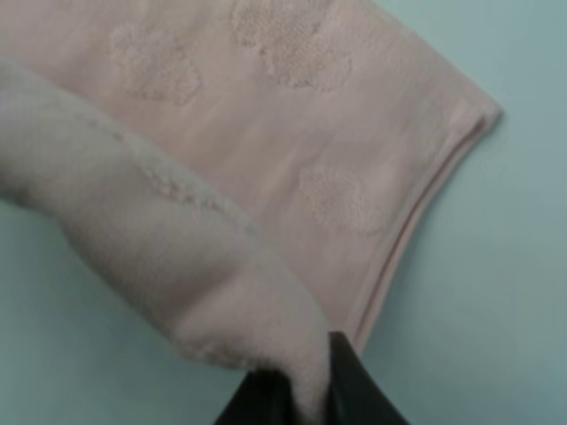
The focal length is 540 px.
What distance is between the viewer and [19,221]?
0.199 meters

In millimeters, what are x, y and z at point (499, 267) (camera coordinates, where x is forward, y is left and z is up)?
(240, -94, -24)

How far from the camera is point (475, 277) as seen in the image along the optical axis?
23.8 cm

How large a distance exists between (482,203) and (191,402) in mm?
148

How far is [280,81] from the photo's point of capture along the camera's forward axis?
0.222 m

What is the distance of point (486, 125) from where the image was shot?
9.32 inches

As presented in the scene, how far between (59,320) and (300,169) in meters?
0.108

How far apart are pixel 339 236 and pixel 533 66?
0.120 meters

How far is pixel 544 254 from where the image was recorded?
0.801 feet

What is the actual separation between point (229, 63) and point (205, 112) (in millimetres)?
23

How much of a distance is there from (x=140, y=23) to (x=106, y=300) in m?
0.108

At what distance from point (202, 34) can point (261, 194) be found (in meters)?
0.069

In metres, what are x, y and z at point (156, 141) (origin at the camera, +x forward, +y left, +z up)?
(0.209, 0.050, 0.028)

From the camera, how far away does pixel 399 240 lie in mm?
226

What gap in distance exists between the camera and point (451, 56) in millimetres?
239

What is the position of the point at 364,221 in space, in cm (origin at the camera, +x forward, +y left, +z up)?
(22.0, -3.2, -0.3)

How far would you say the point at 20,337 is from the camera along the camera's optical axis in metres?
0.199

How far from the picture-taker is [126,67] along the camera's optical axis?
210 millimetres
